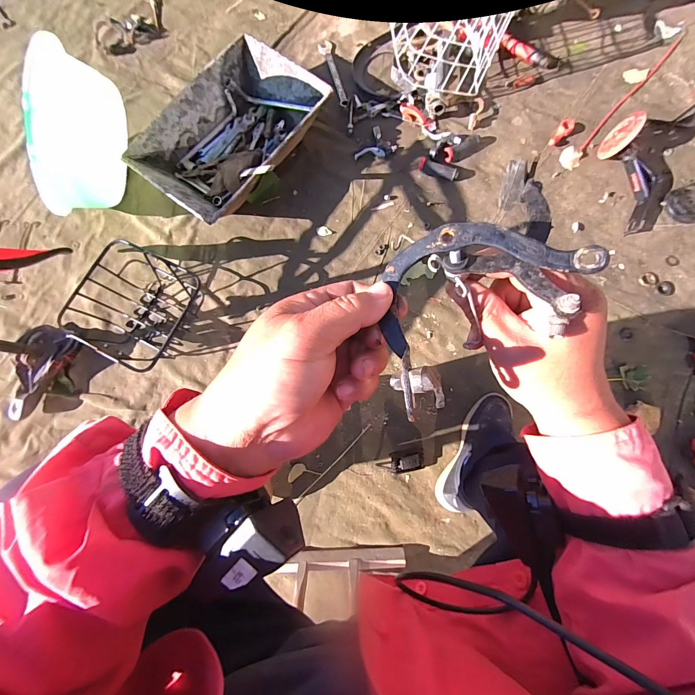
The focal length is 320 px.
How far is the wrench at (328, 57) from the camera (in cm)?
95.2
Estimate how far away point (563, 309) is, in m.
0.182
